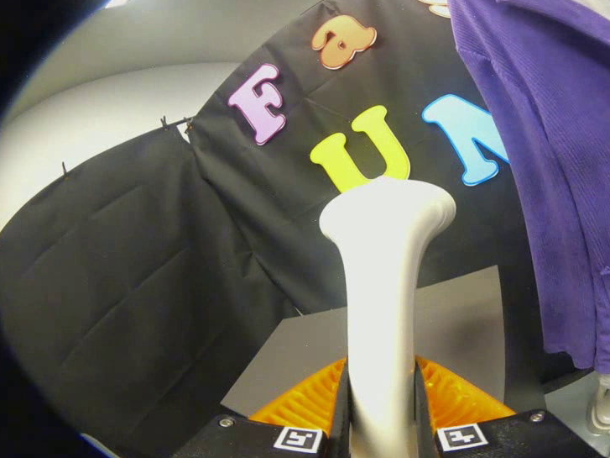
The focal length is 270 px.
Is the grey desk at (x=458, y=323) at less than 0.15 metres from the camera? no
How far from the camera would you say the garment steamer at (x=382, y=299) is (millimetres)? around 123 millimetres
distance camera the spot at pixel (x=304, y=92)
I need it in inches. around 32.4 inches
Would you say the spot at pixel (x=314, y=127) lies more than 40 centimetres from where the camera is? yes
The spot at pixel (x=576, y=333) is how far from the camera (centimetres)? around 17.5 centimetres
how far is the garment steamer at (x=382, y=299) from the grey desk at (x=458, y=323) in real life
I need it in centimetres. around 23.7 centimetres
